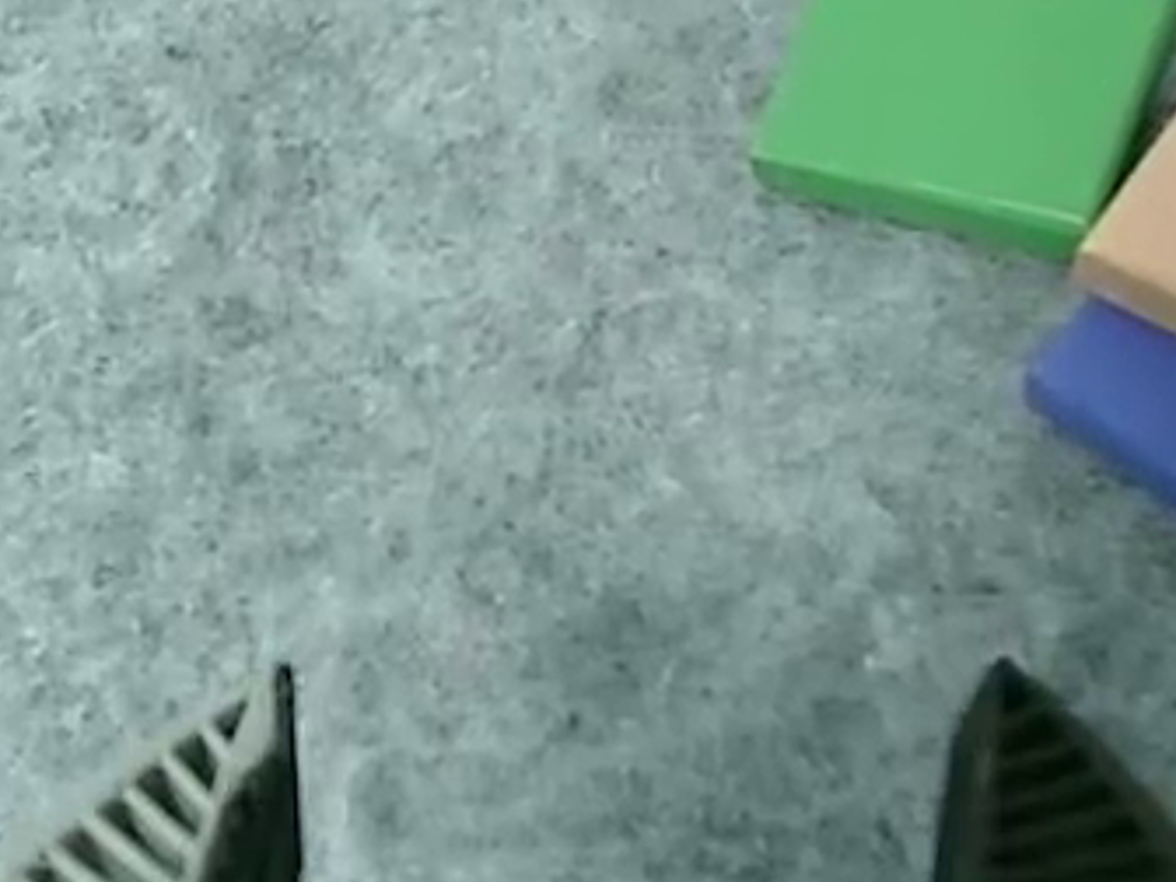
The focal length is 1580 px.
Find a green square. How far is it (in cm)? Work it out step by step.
Location: (974, 54)
Opposite edges: (804, 11), (1144, 92)
Size in the image = √((1144 - 804)² + (92 - 11)²) = 350 px
Real size ≈ 3.5 cm
Depth = focal length × real size / size in the image = 1580 × 3.5 / 350 = 15.8 cm
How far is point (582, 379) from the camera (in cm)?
17.1
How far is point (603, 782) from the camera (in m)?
0.156
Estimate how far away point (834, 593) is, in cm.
15.5
